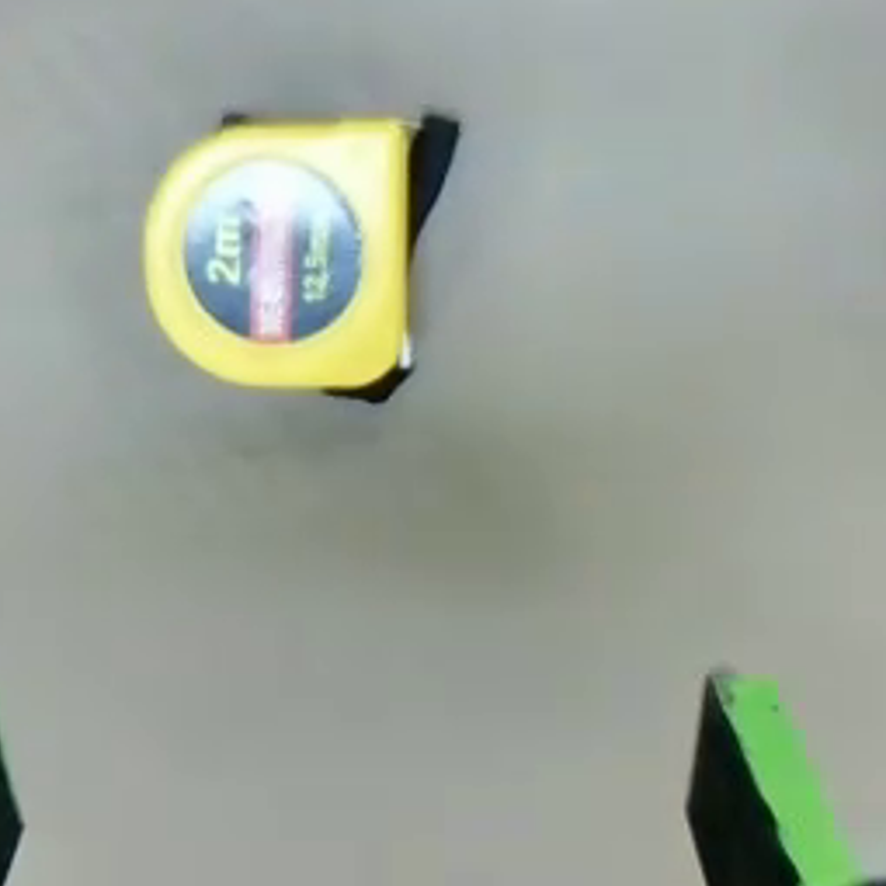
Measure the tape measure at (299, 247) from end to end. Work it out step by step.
Physical size ≈ 5.8 cm
Edge pixels: (144, 232), (407, 259)
Size in the image = √((407 - 144)² + (259 - 232)²) = 264 px
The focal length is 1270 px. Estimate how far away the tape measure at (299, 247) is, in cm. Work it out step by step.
Distance = focal length · physical size / size in the image = 1270 · 5.8 / 264 = 27.9 cm
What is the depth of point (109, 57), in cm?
29.0
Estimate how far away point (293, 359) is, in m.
0.275
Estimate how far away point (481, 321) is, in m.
0.293
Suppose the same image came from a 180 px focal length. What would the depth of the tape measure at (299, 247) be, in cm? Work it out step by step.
Distance = focal length · physical size / size in the image = 180 · 5.8 / 264 = 4.0 cm
